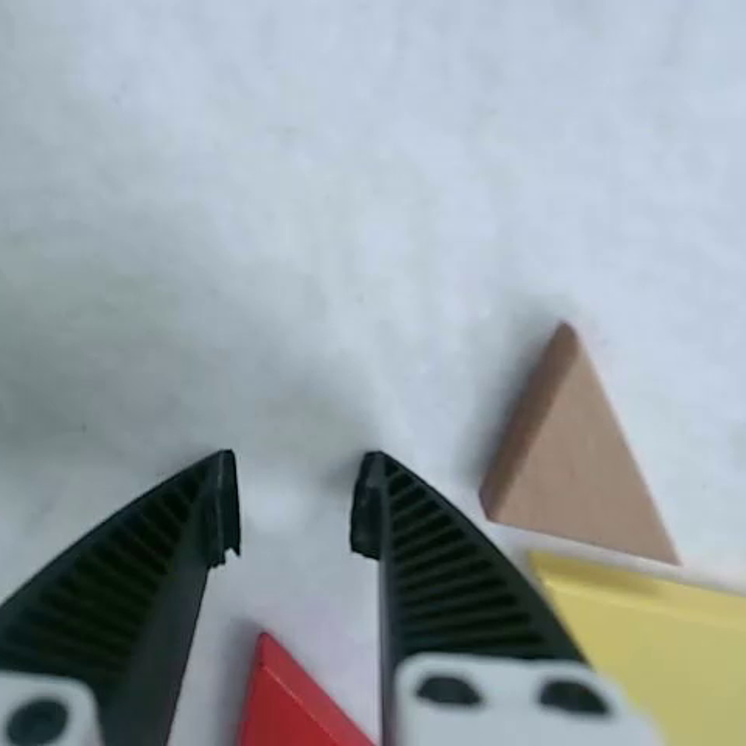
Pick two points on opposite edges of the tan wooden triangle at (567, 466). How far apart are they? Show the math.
Real size: about 2.4 cm
Edge pixels: (482, 504), (626, 441)
Apparent size = sqrt((626 - 482)^2 + (504 - 441)^2) = 157 px
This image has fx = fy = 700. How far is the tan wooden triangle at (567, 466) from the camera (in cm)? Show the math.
Depth = focal length * real size / apparent size = 700 * 2.4 / 157 = 10.7 cm
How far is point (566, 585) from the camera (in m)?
0.121
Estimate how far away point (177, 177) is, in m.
0.101
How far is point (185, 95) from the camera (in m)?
0.096
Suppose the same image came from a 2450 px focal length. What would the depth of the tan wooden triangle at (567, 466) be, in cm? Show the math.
Depth = focal length * real size / apparent size = 2450 * 2.4 / 157 = 37.5 cm
